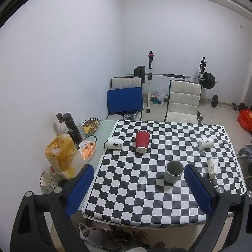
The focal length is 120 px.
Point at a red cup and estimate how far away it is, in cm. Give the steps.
Position in the image: (142, 141)
Endpoints: (140, 153), (143, 130)
Span in pixels = √((143 − 140)² + (153 − 130)²) = 23 px
Actual span ≈ 13.4 cm
Distance from the camera = focal length × actual span / span in pixels = 120 × 13.4 / 23 = 69.9 cm
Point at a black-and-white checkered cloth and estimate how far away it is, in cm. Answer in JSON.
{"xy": [157, 202], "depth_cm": 48.4}
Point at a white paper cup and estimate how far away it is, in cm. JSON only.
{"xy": [114, 144], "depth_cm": 69.6}
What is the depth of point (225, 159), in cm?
61.6
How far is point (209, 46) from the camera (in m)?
1.64
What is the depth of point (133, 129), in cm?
86.2
